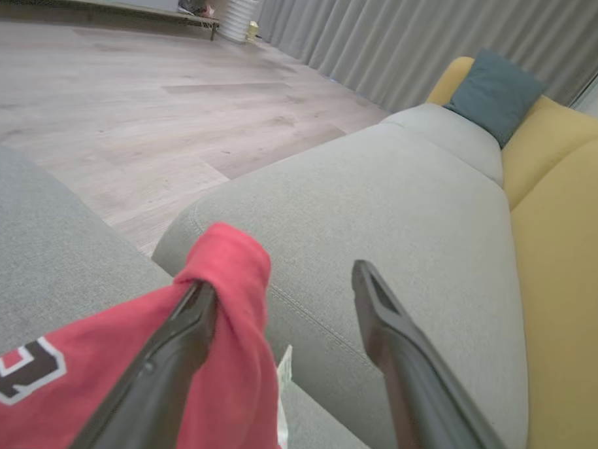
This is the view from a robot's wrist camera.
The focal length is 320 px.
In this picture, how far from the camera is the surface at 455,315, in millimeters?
Roughly 458 millimeters from the viewpoint.
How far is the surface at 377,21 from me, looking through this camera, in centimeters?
Depth: 314.7 centimeters.
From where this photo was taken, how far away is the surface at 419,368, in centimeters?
Its depth is about 7.0 centimeters.
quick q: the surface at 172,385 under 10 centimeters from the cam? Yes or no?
Yes
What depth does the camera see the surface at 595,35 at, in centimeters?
Looks like 248.7 centimeters.
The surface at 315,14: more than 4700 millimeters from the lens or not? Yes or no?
No
